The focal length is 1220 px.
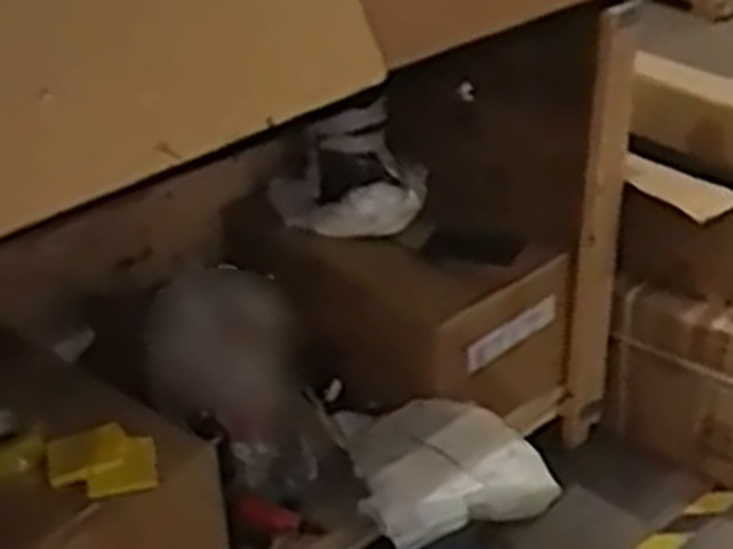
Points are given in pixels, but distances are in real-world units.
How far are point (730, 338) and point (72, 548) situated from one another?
3.946 feet

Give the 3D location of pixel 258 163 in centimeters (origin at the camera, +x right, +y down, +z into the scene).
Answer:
(-19.2, -19.7, 217.8)

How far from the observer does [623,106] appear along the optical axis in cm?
206.6

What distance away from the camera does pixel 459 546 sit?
1.955m

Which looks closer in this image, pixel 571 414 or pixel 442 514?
pixel 442 514

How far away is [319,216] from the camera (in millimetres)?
2278

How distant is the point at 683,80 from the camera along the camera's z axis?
2.365 meters

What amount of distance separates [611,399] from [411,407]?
51.7 centimetres

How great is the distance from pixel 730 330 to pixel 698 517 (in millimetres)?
352

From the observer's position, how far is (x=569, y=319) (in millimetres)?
2184

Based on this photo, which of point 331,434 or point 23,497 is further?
point 331,434

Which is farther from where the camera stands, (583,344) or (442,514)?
(583,344)

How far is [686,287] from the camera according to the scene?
7.347 ft

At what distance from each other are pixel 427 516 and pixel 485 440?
8.17 inches

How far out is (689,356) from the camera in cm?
224.5

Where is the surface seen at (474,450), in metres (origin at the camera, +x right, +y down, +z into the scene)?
(0.169, 0.275, 1.902)

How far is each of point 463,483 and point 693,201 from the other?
2.282 ft

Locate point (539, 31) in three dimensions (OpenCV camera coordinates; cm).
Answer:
(29.3, -41.2, 210.2)

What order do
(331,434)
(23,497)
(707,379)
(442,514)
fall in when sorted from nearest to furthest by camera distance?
1. (23,497)
2. (442,514)
3. (331,434)
4. (707,379)

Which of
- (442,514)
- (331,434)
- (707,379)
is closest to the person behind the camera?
(442,514)

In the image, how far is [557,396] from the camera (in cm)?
226.1

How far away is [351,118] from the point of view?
219.7cm

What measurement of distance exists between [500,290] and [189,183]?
579mm
